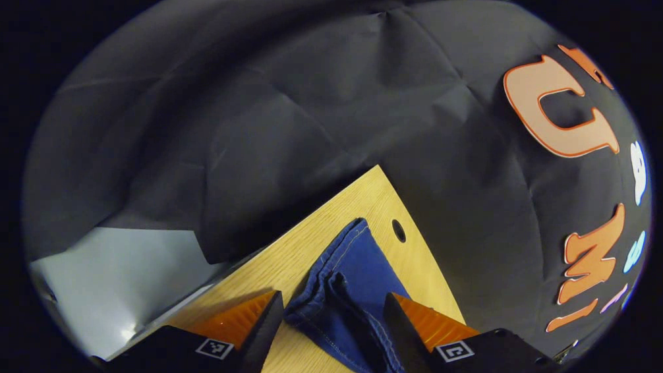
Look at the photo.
The camera sees the point at (450, 121) at a depth of 428 mm.
The camera depth at the point at (466, 141) is 426 mm.
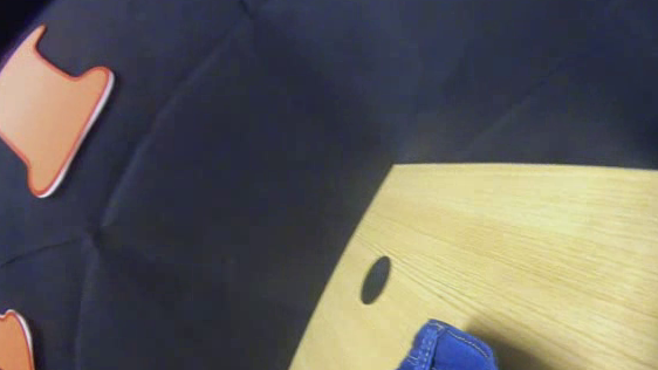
The camera sees the point at (335, 273) at a depth of 481 mm.
The camera depth at the point at (341, 233) is 492 mm.
